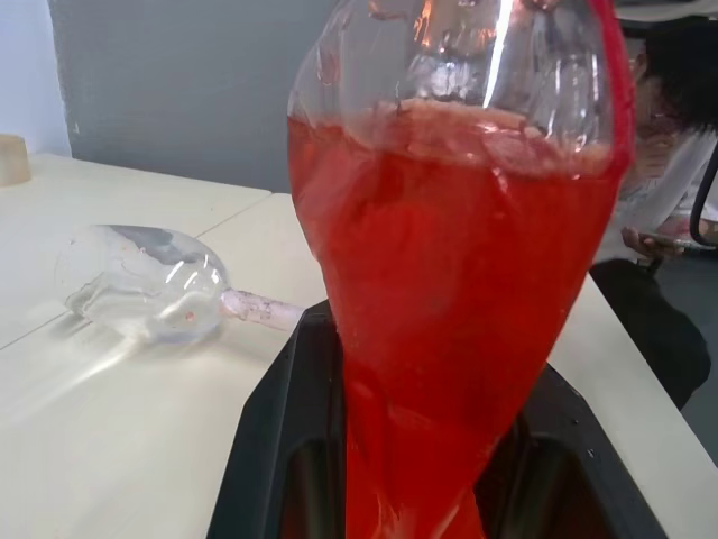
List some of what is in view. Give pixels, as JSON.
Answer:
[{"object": "wine glass", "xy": [147, 281]}]

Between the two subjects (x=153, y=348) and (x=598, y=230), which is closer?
(x=598, y=230)

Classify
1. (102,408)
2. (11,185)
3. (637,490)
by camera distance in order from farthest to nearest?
1. (11,185)
2. (102,408)
3. (637,490)

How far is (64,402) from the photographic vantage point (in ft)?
0.73

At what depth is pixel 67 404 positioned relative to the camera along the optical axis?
0.22 metres

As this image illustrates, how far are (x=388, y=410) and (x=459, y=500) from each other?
1.9cm

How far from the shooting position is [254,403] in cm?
6.3

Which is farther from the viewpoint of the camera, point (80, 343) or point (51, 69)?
point (51, 69)

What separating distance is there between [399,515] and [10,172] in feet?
2.15

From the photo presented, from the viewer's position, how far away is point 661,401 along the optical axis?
0.885ft

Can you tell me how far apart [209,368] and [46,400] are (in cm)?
8.1

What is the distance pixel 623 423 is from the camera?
24.8cm

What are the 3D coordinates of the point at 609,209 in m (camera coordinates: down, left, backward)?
(-0.010, -0.040, -0.069)

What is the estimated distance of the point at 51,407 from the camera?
0.716 ft

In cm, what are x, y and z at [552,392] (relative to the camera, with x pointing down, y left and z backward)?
(1.9, -3.1, -6.9)

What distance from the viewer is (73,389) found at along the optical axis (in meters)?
0.23

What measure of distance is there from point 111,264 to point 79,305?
0.116ft

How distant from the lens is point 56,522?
16.6 centimetres
